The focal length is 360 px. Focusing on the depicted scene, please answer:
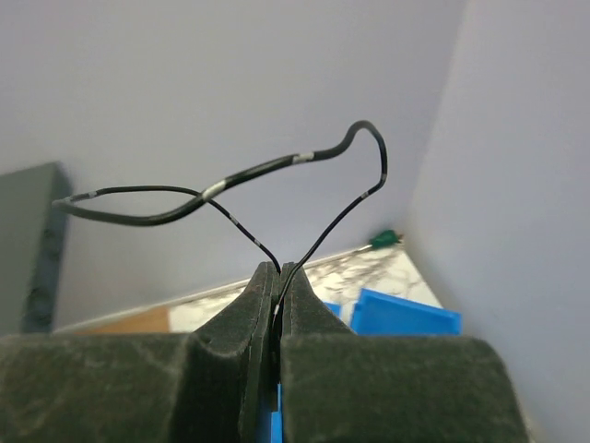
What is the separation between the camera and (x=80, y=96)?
408mm

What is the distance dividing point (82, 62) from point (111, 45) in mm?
37

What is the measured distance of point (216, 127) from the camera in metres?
0.485

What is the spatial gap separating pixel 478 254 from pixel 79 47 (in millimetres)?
605

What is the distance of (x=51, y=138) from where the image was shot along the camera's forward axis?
1.411ft

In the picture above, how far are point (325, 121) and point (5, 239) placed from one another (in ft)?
1.356

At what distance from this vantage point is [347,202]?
26.31 inches

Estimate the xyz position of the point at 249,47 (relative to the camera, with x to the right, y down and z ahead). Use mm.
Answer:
(-57, -208, 427)

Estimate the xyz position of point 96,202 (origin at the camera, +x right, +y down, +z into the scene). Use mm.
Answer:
(-284, -30, 508)

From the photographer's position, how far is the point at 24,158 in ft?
1.431

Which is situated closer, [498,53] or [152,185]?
[498,53]

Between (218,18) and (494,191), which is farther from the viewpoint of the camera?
(494,191)

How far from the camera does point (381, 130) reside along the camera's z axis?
0.575 meters

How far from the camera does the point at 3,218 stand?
0.387m

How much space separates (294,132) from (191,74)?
164 mm

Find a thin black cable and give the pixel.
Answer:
(239, 175)

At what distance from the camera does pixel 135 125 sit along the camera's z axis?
0.450 metres

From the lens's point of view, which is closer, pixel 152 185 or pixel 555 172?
pixel 555 172
